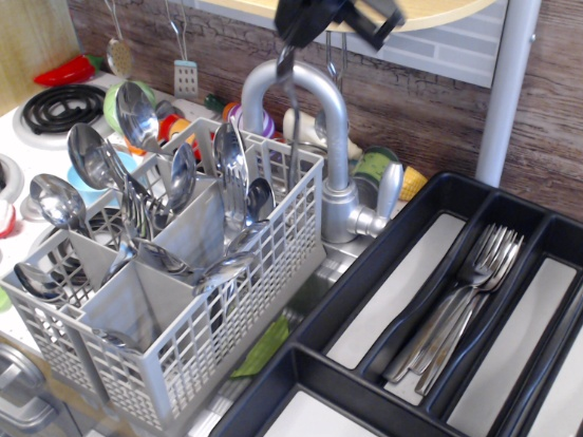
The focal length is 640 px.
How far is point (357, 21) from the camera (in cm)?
38.9
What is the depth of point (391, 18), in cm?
37.4
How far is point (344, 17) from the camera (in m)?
0.391
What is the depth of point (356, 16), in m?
0.387
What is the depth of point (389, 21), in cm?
37.5
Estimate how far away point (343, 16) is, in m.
0.391
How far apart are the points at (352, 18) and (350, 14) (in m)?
0.003
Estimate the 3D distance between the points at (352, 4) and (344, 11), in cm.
0.6
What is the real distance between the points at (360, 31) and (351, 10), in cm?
1.4
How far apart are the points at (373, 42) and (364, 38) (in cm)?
0.6
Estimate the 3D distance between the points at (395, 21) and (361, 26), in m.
0.025
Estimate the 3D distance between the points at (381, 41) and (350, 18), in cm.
2.4
